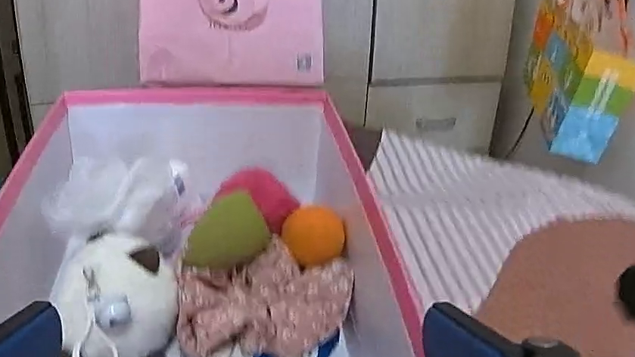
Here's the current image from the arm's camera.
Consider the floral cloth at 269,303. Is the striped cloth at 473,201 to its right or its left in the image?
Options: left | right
right
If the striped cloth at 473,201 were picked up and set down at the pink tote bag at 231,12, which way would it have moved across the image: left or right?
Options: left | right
left
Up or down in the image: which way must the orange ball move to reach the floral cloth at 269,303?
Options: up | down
down
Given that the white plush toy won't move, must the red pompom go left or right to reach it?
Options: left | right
left
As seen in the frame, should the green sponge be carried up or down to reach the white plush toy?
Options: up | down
down
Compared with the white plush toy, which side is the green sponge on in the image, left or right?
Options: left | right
right
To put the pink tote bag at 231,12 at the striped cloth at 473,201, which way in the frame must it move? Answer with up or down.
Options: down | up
down
